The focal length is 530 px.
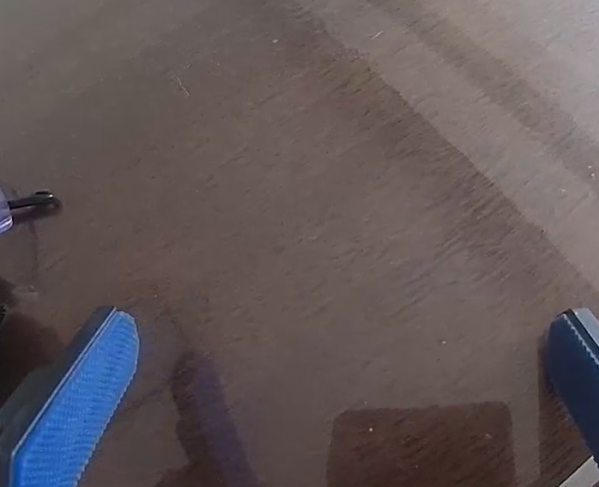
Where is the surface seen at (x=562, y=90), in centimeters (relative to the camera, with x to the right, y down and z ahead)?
(8.0, -4.5, 14.2)

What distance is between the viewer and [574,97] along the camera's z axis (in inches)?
5.53

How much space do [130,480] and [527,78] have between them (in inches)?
6.42

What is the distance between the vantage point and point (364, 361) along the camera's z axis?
0.126 metres

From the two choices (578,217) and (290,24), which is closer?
(578,217)

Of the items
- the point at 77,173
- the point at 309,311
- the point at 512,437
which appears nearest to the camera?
the point at 512,437

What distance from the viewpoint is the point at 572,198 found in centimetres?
12.9

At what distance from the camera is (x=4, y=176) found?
17.7 centimetres

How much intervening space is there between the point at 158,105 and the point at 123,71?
0.089ft

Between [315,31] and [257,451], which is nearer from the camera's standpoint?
[257,451]

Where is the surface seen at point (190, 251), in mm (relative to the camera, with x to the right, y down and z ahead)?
(-31, 3, 148)

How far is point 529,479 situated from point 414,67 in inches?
4.86

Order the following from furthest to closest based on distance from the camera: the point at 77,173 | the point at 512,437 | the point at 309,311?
the point at 77,173, the point at 309,311, the point at 512,437

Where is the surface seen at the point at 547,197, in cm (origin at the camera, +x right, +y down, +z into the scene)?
(6.7, -1.1, 13.1)

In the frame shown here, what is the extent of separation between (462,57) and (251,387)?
0.117 meters

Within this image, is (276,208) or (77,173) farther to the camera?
(77,173)

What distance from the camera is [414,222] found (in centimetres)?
13.8

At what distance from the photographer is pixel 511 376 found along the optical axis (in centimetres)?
11.7

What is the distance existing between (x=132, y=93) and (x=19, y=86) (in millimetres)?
64

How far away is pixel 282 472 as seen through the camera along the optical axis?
120 mm

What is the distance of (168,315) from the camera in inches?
5.59

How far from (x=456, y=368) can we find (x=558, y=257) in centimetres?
3.9

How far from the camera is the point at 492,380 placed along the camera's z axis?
4.62 inches
